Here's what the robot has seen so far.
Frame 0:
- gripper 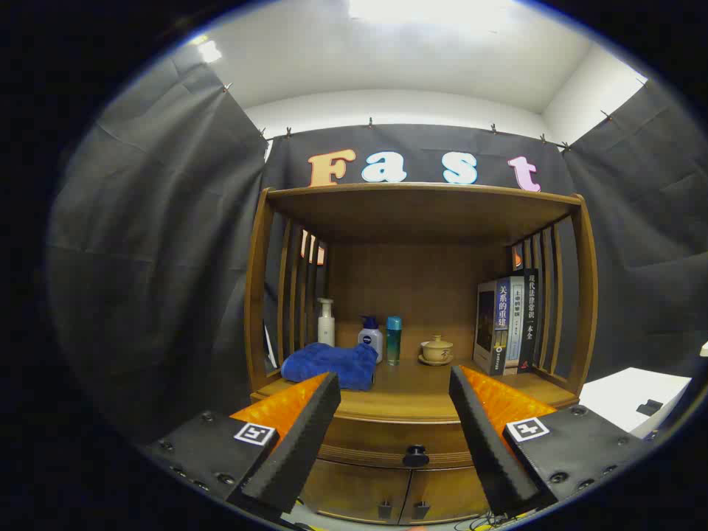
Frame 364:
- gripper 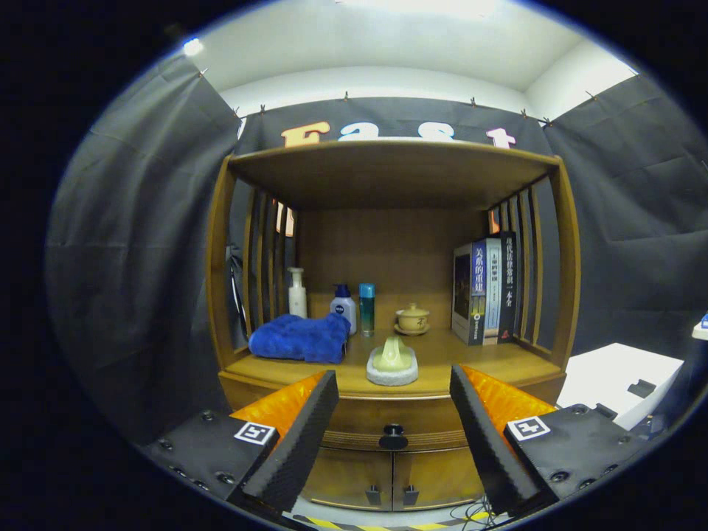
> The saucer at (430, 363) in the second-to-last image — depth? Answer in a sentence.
The saucer at (430, 363) in the second-to-last image appears at a camera distance of 54cm.
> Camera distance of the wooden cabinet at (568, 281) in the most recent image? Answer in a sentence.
Seen from the camera, the wooden cabinet at (568, 281) in the most recent image lies at a depth of 25cm.
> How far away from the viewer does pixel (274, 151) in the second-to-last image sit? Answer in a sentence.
Pixel (274, 151) in the second-to-last image has a depth from the camera of 137cm.
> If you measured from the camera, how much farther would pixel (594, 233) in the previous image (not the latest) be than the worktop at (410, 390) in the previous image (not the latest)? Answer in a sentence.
The depth of pixel (594, 233) in the previous image (not the latest) minus the depth of the worktop at (410, 390) in the previous image (not the latest) comes out to 37cm.
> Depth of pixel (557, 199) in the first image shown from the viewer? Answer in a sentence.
Measured from the camera, pixel (557, 199) in the first image shown is 27cm away.
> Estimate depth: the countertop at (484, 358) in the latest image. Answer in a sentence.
Measured from the camera, the countertop at (484, 358) in the latest image is 35cm away.
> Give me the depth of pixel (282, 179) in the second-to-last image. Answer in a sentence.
The estimated depth of pixel (282, 179) in the second-to-last image from the camera is 138cm.
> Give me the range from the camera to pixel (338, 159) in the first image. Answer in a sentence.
In camera coordinates, pixel (338, 159) in the first image has a depth of 132cm.
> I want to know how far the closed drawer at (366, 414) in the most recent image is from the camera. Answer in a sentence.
Seen from the camera, the closed drawer at (366, 414) in the most recent image lies at a depth of 28cm.
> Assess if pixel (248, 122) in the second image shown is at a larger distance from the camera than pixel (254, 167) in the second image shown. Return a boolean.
True
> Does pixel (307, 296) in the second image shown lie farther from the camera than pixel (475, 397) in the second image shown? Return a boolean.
True
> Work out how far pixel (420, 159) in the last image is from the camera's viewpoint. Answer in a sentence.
The depth of pixel (420, 159) in the last image is 34cm.
